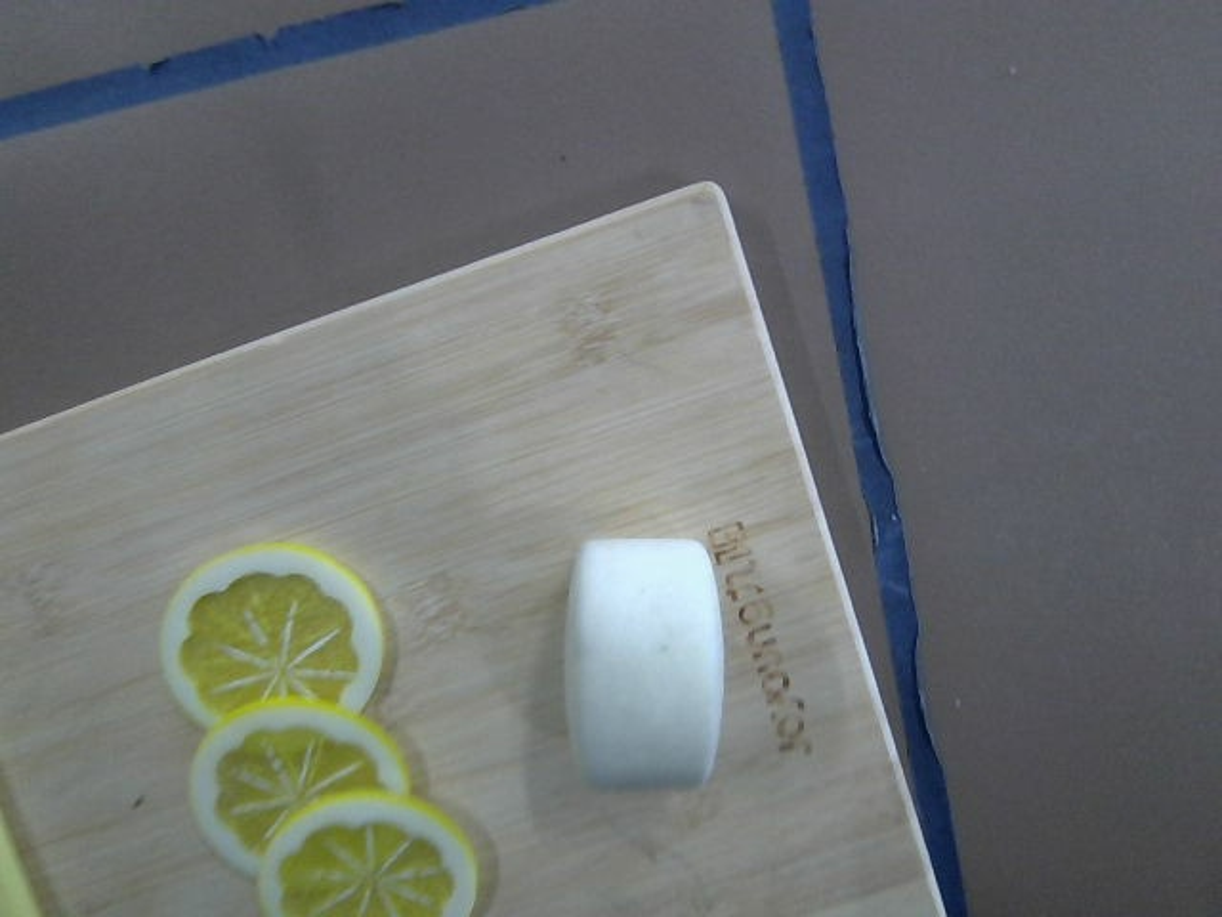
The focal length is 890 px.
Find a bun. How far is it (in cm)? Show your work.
Location: (648, 661)
Opposite edges: (644, 539), (644, 789)
Size in the image = 789 − 539 = 250 px
Real size ≈ 6.0 cm
Depth = focal length × real size ÷ size in the image = 890 × 6.0 ÷ 250 = 21.4 cm
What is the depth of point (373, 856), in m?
0.247
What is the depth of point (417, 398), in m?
0.233
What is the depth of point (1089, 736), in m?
0.265
